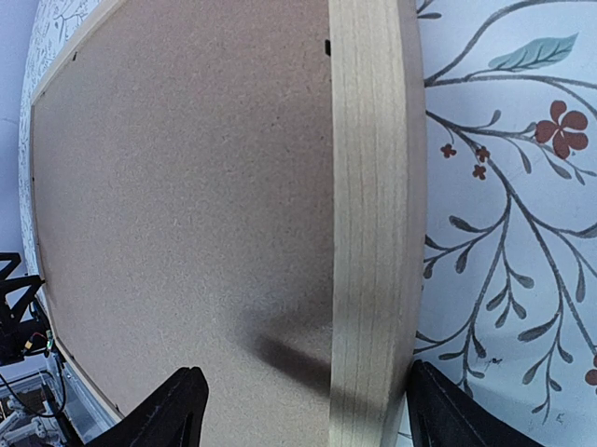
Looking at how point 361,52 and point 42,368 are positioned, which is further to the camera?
point 42,368

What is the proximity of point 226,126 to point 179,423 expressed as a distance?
0.099 m

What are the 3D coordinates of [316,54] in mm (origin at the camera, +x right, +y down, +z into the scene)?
(5, -51, 88)

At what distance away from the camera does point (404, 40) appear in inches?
2.62

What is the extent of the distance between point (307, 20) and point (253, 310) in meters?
0.103

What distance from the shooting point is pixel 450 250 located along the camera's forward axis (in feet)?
0.280

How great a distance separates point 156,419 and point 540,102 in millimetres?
128

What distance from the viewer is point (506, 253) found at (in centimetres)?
7.6

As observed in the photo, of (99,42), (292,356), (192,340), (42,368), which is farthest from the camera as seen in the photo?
(42,368)

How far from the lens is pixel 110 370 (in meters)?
0.209

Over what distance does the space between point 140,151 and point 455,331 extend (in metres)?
0.153

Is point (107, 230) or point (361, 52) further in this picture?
point (107, 230)

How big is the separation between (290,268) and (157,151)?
0.083 metres

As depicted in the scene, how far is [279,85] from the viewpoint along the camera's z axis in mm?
96

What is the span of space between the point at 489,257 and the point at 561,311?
29mm

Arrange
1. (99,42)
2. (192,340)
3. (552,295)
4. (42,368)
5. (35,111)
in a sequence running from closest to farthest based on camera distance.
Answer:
1. (552,295)
2. (192,340)
3. (99,42)
4. (35,111)
5. (42,368)

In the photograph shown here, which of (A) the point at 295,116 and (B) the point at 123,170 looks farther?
(B) the point at 123,170

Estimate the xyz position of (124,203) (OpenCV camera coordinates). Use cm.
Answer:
(-9.4, -1.0, 15.3)

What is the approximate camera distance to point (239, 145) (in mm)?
107

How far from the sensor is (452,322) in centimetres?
8.7

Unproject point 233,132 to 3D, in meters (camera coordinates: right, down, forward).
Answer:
(-0.024, -0.031, 0.108)

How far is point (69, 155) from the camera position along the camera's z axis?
0.199 metres

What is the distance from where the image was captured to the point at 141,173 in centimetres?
14.1
